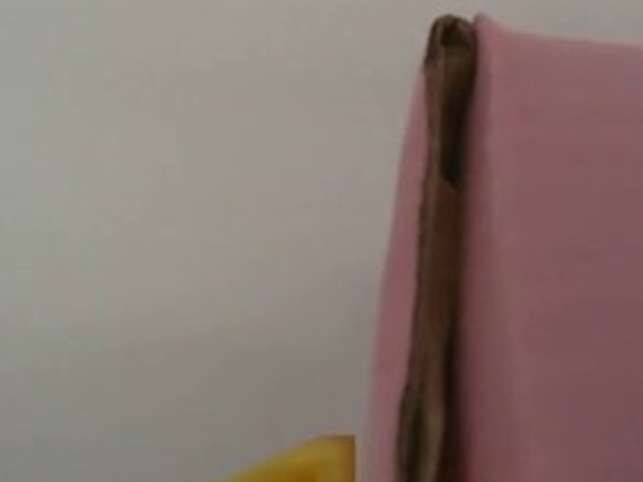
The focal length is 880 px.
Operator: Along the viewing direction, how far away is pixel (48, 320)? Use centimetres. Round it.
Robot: The camera is 18 cm from pixel (48, 320).
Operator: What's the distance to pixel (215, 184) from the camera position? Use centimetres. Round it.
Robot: Roughly 19 cm.
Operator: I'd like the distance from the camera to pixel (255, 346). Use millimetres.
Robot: That's 175 mm.
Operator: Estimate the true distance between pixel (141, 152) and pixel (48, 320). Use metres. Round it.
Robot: Looks like 0.04 m.
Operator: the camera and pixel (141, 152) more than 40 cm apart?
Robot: no
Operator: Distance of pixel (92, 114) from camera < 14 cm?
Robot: no
